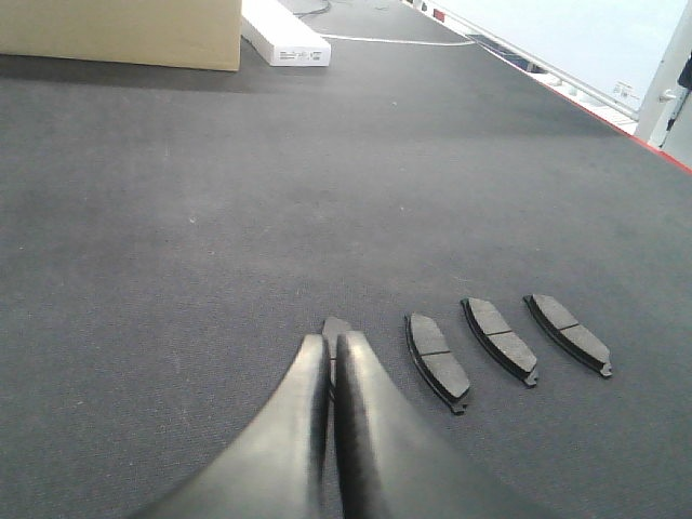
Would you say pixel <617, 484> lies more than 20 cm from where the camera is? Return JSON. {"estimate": true}
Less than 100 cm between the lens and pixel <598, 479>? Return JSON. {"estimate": true}
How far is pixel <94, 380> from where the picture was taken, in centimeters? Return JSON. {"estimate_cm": 42.2}
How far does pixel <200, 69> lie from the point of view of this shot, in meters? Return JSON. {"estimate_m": 1.067}
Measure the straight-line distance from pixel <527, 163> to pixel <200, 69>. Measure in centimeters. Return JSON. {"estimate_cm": 64.9}
